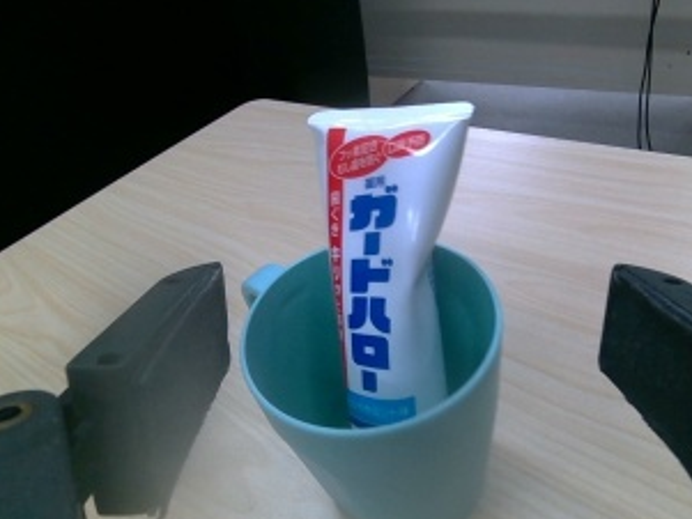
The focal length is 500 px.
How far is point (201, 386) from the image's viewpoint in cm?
8.6

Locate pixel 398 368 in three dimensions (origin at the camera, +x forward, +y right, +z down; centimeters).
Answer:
(16.3, 1.8, 3.6)

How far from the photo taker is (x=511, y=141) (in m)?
0.426

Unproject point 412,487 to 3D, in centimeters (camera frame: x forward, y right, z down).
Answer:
(15.8, 2.1, 7.3)

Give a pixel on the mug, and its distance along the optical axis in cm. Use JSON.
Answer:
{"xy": [378, 442], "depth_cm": 13.5}

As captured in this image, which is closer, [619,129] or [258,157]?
[258,157]

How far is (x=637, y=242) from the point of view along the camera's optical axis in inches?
11.91

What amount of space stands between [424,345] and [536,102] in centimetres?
166.8

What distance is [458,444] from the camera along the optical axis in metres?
0.150

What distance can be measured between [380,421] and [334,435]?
0.036 m

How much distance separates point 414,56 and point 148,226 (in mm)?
1334

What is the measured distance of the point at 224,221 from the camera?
1.384 feet

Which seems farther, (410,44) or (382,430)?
(410,44)

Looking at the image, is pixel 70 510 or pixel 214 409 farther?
pixel 214 409

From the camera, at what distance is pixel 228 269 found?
0.369 m

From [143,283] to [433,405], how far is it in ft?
0.911

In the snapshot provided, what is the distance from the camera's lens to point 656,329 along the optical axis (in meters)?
0.079

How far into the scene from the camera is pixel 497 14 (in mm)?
1325
